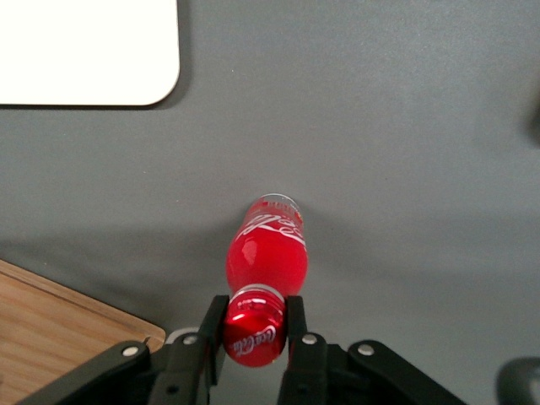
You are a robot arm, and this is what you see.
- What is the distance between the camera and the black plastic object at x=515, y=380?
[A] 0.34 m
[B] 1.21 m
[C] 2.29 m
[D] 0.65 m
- A
